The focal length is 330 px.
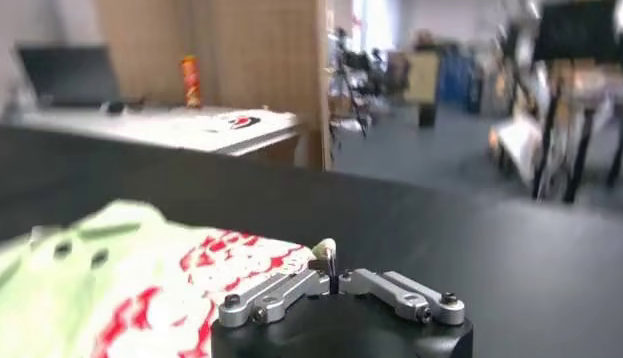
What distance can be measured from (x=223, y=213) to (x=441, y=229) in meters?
0.289

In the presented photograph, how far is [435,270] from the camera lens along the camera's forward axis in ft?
0.809

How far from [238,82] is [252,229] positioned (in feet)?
4.015

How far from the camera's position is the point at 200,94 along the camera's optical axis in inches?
60.51

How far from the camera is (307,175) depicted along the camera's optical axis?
1.586 ft

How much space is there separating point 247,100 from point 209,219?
3.770 ft

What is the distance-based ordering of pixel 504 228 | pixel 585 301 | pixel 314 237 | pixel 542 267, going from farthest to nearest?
pixel 314 237 → pixel 504 228 → pixel 542 267 → pixel 585 301

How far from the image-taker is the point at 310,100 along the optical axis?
112.8 centimetres

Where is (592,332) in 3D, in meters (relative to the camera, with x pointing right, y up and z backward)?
(0.151, -0.083, -0.173)

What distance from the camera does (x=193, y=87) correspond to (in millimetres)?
1496

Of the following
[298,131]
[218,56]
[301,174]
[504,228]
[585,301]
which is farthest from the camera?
[218,56]

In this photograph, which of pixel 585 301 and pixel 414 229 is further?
pixel 414 229

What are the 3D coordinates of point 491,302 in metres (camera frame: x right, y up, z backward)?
(0.115, -0.079, -0.206)

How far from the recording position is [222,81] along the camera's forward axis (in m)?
1.489

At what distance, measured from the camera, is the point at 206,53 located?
144.4cm

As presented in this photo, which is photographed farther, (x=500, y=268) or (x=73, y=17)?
(x=73, y=17)

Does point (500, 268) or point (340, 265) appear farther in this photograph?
point (340, 265)

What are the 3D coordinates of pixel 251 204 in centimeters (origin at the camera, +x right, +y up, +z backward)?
(-8.2, -3.5, -45.2)

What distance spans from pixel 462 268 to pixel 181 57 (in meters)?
1.557

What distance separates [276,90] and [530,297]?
1.385 metres

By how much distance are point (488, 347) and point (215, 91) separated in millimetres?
1522

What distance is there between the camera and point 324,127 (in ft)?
3.677

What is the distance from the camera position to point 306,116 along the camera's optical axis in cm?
116.0
